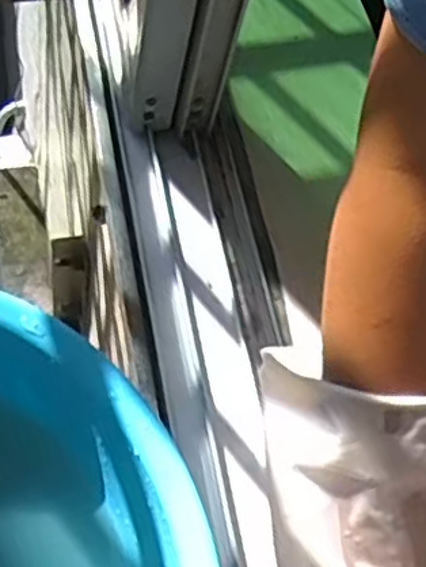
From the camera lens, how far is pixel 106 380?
0.400m

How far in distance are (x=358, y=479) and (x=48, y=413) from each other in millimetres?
170

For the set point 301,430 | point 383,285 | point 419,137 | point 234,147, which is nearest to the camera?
point 419,137

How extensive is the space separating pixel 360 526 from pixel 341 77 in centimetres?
37.0

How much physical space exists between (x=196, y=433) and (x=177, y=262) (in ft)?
0.384

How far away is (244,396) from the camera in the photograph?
521 millimetres

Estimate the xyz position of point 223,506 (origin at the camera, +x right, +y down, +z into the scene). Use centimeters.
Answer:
(0.5, 13.0, 49.3)

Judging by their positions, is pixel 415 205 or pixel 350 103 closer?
pixel 415 205

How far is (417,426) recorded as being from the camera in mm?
352

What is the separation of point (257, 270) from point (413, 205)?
0.825 feet

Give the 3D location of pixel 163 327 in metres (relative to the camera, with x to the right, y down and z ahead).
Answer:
(-0.033, 0.028, 0.533)

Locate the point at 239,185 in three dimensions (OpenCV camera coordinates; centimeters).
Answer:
(1.9, -7.1, 57.6)

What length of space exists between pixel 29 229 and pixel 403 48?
174.5 centimetres

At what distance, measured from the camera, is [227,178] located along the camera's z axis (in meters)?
0.587

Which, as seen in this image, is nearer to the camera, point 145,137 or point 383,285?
point 383,285

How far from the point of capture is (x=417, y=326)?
337 millimetres

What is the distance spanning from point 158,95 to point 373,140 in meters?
0.278

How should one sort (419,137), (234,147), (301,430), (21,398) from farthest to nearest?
(234,147), (21,398), (301,430), (419,137)

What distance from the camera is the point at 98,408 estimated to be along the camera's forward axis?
410mm

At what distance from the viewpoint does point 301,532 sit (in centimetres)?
38.7

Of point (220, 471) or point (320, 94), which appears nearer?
point (220, 471)

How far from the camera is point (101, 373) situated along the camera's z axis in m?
0.399

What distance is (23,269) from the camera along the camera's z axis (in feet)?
6.329
